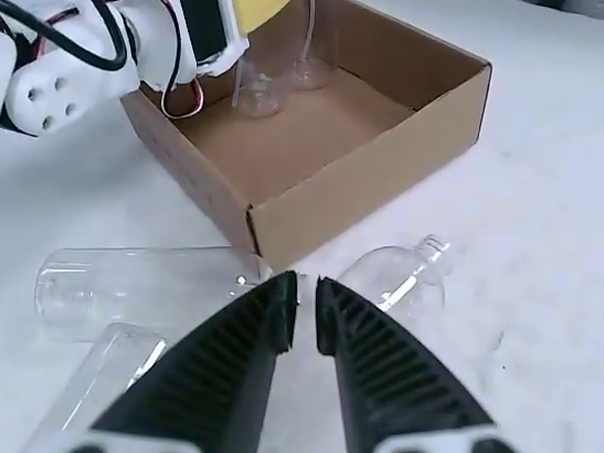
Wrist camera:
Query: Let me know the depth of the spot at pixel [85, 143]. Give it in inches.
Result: 13.8
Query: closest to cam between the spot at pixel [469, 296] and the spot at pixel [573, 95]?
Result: spot at pixel [469, 296]
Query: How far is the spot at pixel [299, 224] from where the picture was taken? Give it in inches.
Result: 9.1
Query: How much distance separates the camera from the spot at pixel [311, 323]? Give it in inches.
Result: 9.0
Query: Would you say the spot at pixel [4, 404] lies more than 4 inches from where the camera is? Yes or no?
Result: Yes.
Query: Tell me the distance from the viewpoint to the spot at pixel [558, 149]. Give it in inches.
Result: 11.3
